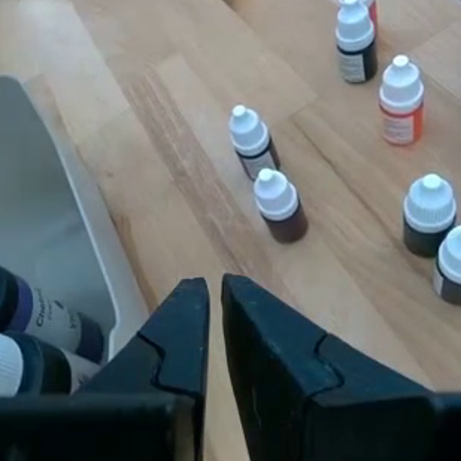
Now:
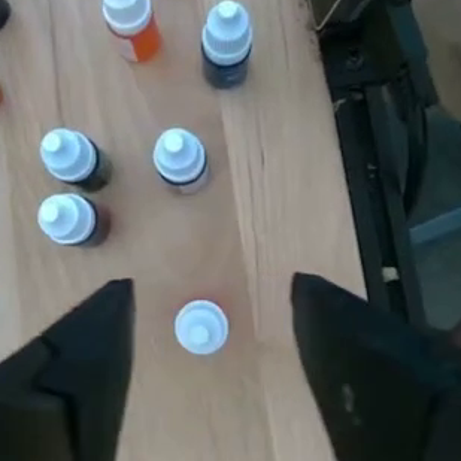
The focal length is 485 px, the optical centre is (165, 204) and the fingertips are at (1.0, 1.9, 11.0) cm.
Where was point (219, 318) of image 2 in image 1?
out of view
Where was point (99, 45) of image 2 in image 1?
[370, 149]
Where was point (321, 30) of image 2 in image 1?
out of view
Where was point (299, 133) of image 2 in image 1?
out of view
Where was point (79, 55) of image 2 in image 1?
[359, 161]
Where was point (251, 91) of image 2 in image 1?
out of view
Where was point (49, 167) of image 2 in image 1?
[412, 224]
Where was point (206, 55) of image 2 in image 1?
out of view
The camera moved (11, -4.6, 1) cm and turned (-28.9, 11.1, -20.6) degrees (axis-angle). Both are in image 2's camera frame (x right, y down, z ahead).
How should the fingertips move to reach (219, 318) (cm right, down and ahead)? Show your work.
Same point in image 1: out of view, so can't triangulate
Estimated depth ≈ 15.7 cm
Right of the camera = (x − centre x) × depth ÷ focal length = (219 − 165) × 15.7 ÷ 485 = 1.7 cm
Down from the camera = (y − centre y) × depth ÷ focal length = (318 − 204) × 15.7 ÷ 485 = 3.7 cm
Offset = (right, down, depth) − fingertips = (1.7, 3.7, 15.7) − (1.0, 1.9, 11.0) = (0.7, 1.8, 4.7) cm
If I closed now, would that point be between the fingertips? no
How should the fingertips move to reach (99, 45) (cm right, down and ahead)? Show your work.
Same point in image 1: (370, 149)
Lens distortion: small
Without the rotation = (370, 149) rotated by (28.9, -11.1, 20.6) degrees = (343, -45)
Parallax in x = 343 − 99 = 244 px
Pixels from centre = 343 − 165 = 178 px
Depth = (focal length × move right − pixels from centre × move ahead) ÷ parallax = (485 × 11 − 178 × 1) ÷ 244 = (5335 − 178) ÷ 244 = 5157 ÷ 244 = 21.1 cm
Right of the camera = (x − centre x) × depth ÷ focal length = (99 − 165) × 21.1 ÷ 485 = -2.9 cm
Down from the camera = (y − centre y) × depth ÷ focal length = (45 − 204) × 21.1 ÷ 485 = -6.9 cm
Offset = (right, down, depth) − fingertips = (-2.9, -6.9, 21.1) − (1.0, 1.9, 11.0) = (-3.9, -8.8, 10.1) cm
If I closed now, would that point be between the fingertips? no
